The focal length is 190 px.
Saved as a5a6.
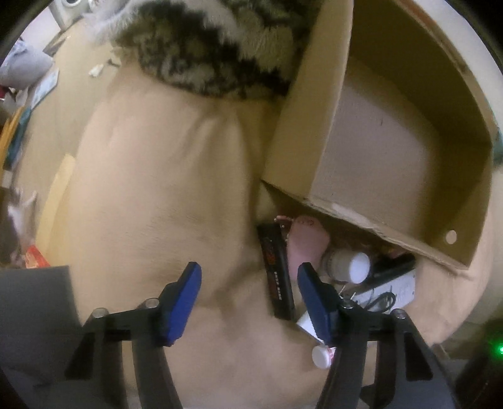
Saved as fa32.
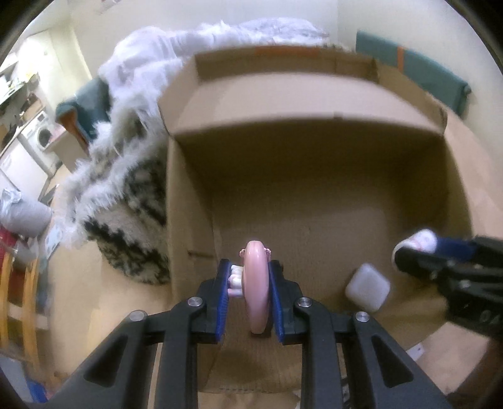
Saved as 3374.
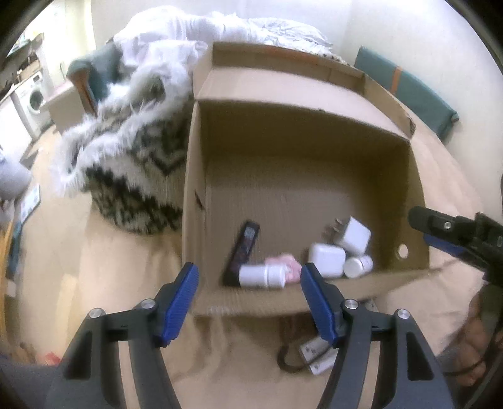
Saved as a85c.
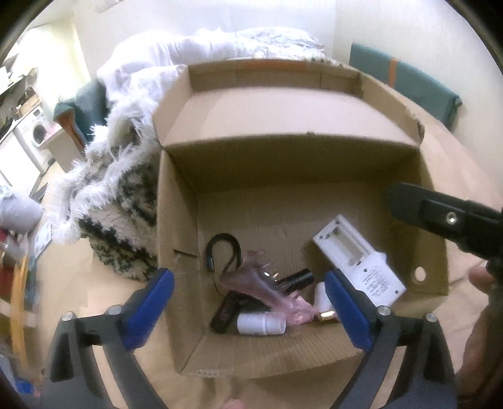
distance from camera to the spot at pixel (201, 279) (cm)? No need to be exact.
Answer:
about 22 centimetres
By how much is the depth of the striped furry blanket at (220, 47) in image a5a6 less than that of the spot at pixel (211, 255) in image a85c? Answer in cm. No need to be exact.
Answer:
10 centimetres
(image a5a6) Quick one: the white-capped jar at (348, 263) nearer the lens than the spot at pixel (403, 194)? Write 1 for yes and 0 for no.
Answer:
1
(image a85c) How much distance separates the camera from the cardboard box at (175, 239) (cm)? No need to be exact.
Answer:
about 16 centimetres
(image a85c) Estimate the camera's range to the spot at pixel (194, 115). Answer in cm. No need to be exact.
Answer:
about 18 centimetres
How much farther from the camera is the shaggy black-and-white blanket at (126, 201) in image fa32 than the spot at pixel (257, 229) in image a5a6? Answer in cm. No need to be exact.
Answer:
3 centimetres
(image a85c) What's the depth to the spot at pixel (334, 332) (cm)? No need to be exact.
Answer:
about 15 centimetres
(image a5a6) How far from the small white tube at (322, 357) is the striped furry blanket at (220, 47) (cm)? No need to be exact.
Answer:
about 29 centimetres
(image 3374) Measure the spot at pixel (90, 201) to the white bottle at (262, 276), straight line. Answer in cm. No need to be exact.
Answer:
about 32 centimetres
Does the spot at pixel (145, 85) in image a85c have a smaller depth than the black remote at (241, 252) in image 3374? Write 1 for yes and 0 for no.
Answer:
0
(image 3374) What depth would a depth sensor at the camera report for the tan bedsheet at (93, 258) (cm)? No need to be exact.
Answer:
about 21 centimetres
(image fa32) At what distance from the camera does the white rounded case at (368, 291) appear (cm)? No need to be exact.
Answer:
about 17 centimetres
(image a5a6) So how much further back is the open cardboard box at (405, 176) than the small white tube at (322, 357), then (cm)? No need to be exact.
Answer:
about 5 centimetres
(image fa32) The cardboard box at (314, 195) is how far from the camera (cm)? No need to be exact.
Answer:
about 22 centimetres
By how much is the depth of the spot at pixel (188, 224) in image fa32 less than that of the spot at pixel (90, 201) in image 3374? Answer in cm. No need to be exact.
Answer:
12 centimetres
